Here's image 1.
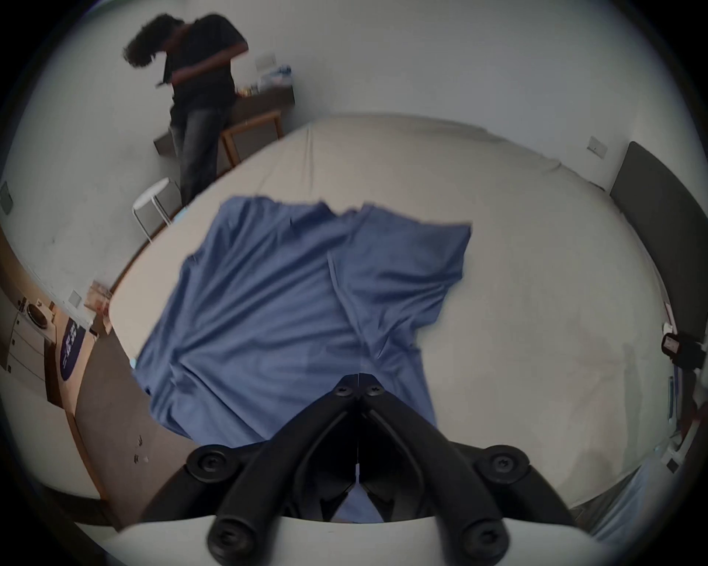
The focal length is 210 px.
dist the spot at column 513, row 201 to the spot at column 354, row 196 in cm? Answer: 37.5
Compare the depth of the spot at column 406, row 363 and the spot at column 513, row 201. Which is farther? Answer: spot at column 513, row 201
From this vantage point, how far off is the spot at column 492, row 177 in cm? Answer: 42.4
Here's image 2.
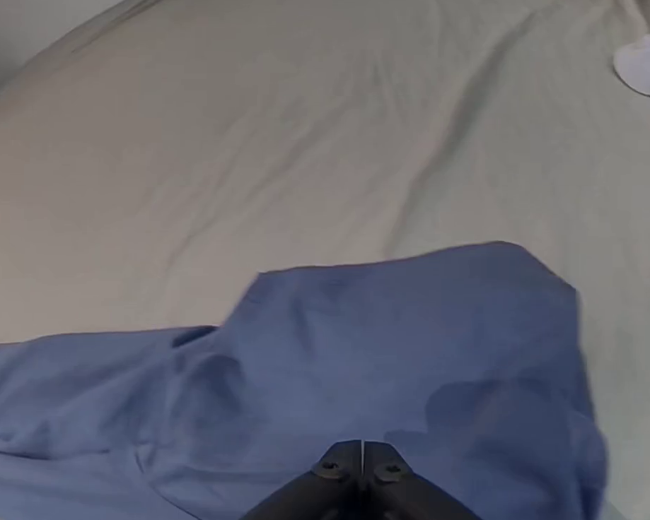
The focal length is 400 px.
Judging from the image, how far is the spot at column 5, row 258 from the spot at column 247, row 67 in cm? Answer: 40.5
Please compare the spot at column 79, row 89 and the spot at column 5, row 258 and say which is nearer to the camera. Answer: spot at column 5, row 258
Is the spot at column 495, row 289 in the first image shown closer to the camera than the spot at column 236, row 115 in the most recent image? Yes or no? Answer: Yes.
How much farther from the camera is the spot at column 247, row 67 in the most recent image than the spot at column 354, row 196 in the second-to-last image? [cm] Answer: 13.4
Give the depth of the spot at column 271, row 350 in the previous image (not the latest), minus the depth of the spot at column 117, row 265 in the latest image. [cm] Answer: -13.0
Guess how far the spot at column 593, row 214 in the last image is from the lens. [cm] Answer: 24.2
